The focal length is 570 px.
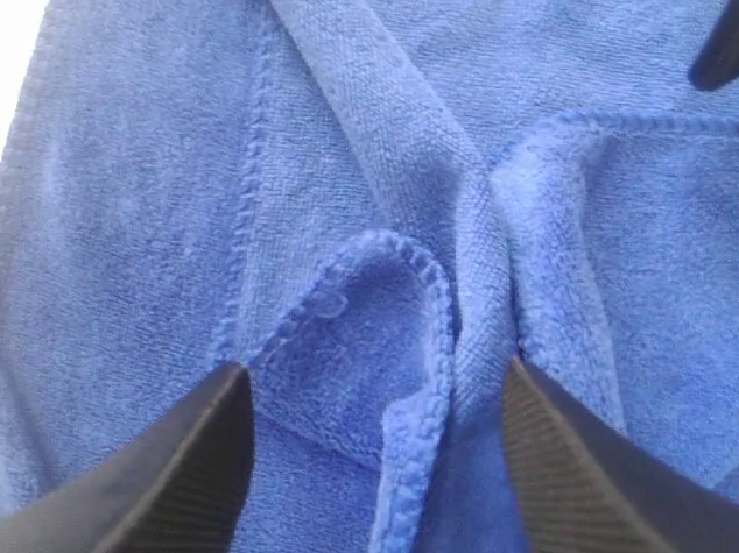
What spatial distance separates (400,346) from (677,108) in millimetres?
107

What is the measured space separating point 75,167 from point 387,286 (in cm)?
9.2

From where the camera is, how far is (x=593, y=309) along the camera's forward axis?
148mm

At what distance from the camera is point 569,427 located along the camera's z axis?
89 millimetres

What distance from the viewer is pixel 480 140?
16.4 cm

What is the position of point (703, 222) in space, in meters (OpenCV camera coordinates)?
(0.096, -0.016, 0.166)

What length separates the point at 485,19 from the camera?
6.47 inches

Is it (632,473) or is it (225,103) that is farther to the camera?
(225,103)

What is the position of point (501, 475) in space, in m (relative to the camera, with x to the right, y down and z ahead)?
(0.032, 0.048, 0.141)

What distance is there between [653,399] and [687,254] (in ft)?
0.139

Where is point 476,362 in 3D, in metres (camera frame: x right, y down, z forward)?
(0.026, 0.021, 0.139)

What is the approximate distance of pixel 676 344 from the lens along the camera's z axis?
16.5cm

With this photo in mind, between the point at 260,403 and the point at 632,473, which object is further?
the point at 260,403

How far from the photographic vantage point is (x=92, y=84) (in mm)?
159

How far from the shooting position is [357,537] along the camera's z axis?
158 millimetres

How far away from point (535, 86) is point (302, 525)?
5.46 inches

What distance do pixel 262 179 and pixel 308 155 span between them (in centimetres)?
1.4

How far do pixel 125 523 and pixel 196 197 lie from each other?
0.356 feet

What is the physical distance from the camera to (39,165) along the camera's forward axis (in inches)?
6.20

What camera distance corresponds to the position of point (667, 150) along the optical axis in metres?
0.166

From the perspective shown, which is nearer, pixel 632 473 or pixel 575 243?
pixel 632 473
